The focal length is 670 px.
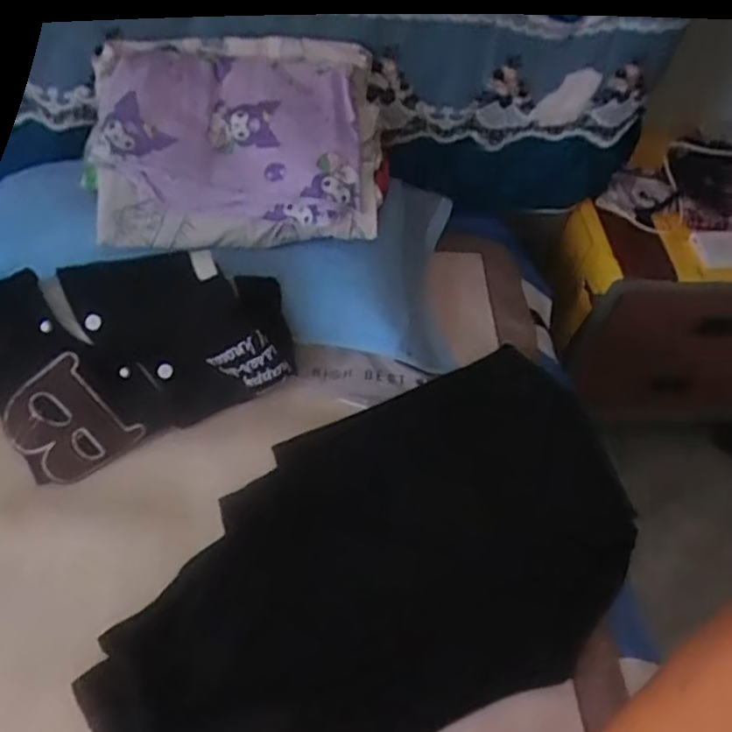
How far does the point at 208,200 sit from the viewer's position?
2.405 feet

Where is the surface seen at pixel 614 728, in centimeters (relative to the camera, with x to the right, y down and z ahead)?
(12.8, 18.8, 34.8)

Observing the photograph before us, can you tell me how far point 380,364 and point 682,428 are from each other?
0.798 metres

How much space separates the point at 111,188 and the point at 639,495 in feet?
3.417

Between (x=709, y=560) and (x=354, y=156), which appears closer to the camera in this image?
(x=354, y=156)

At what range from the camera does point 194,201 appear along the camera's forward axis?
734 millimetres

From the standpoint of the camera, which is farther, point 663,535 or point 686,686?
point 663,535

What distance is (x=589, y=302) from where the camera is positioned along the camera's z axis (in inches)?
40.65

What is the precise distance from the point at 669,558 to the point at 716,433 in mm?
258

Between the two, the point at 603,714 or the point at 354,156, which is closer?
the point at 603,714

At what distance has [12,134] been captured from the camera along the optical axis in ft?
2.617

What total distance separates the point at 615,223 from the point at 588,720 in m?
0.691

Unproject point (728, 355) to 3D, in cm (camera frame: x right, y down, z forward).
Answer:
(62.4, -1.9, 116.1)

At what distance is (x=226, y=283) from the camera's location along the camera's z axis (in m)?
0.678

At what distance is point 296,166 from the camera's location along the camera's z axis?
72.3 cm

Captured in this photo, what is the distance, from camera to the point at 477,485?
76.9 centimetres

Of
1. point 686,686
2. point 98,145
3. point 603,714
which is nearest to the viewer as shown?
point 686,686

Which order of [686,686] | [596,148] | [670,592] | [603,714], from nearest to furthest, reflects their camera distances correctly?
[686,686] < [603,714] < [596,148] < [670,592]

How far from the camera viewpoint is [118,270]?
2.217 ft

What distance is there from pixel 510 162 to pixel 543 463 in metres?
0.416

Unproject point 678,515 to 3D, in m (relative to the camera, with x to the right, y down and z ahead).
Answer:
(0.589, 0.282, 1.270)

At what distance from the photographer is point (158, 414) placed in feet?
2.468
